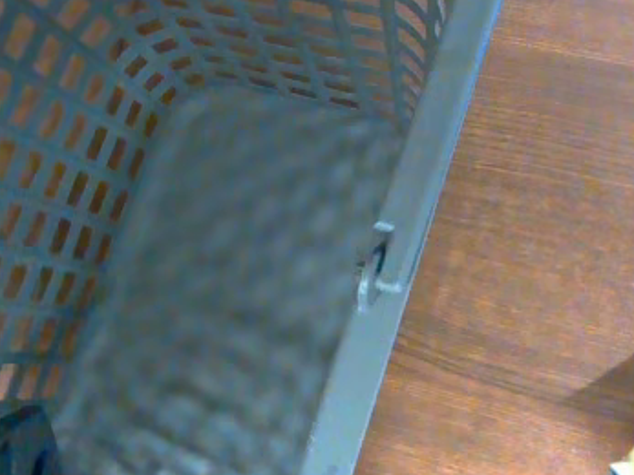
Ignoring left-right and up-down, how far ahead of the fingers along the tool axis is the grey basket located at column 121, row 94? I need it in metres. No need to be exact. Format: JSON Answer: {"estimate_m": 0.38}
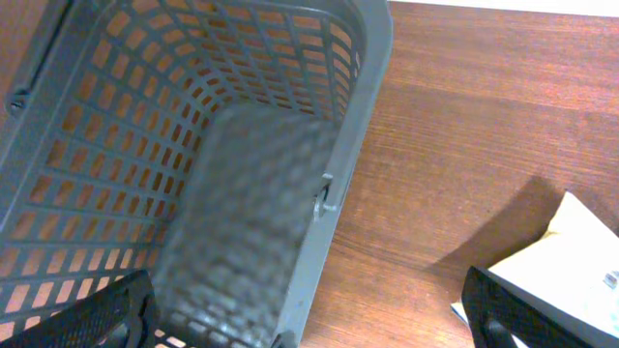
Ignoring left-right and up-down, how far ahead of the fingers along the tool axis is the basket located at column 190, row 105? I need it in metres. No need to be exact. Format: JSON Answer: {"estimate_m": 0.39}
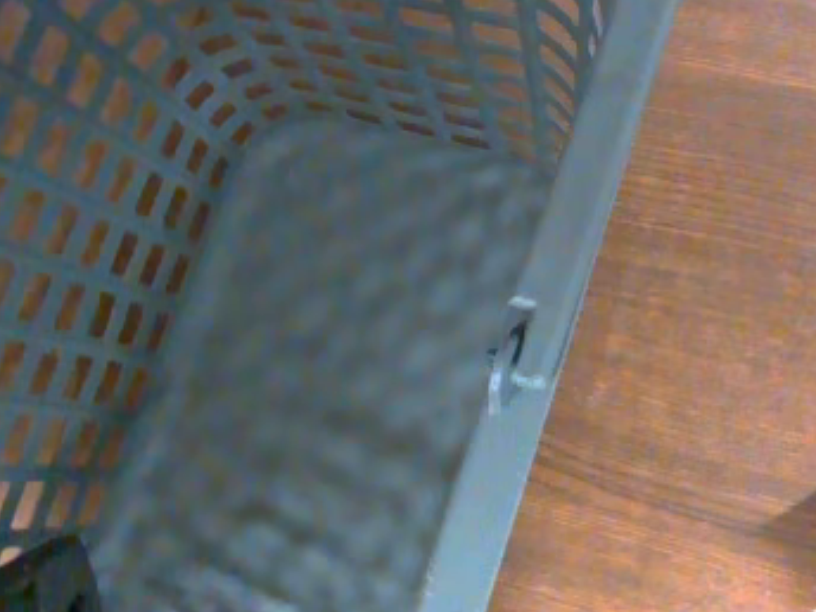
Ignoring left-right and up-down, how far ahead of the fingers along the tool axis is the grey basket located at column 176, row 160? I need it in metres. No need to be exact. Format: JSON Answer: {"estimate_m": 0.37}
